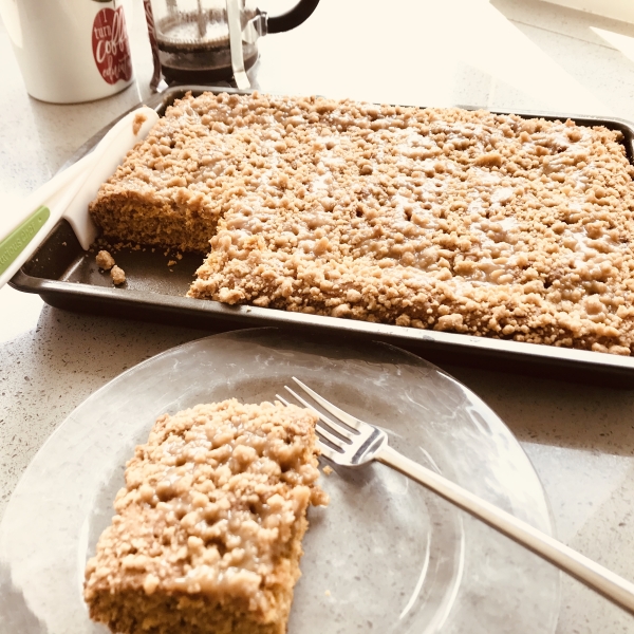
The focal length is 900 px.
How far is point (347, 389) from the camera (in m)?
0.40
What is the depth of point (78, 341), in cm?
44.4
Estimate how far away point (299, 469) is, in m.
0.35
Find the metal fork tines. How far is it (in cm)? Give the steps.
Position in the image: (342, 433)
Opposite edges: (284, 386), (373, 458)
Size in the image = √((373 - 284)² + (458 - 386)²) = 114 px
Actual size ≈ 4.8 cm
Distance = focal length × actual size / size in the image = 900 × 4.8 / 114 = 37.9 cm
